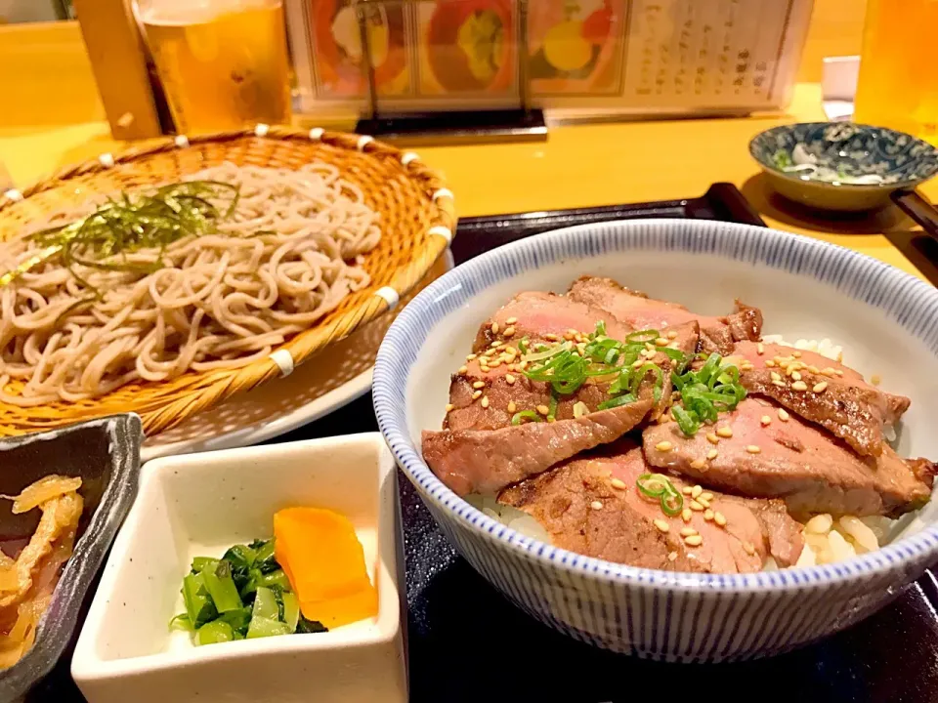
Input: Which is nearer to us in this shot, the sliced beef steak at (x=633, y=519) or the carrot slice at (x=324, y=565)? Answer in JSON.
Output: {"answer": "sliced beef steak"}
Input: Does the carrot slice at (x=324, y=565) stretch wider than 40 millimeters? Answer in JSON.
Output: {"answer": false}
Input: Roughly how long would you say the sliced beef steak at (x=633, y=519) is? I need it in millimeters. Answer in JSON.
Output: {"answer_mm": 69}
Input: Give an estimate of the distance between the carrot slice at (x=324, y=565) and the sliced beef steak at (x=633, y=519). I need it in millimeters. Answer in JSON.
Output: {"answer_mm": 85}
